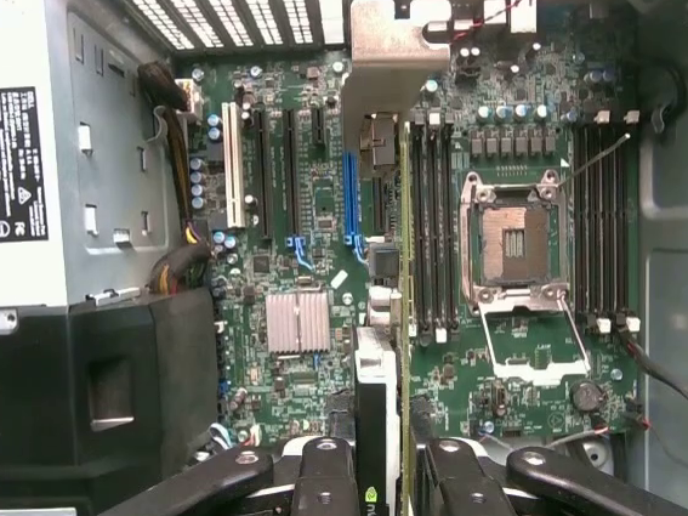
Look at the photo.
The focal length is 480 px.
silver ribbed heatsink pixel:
column 295, row 321
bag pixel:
No bag visible
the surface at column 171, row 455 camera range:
25 cm
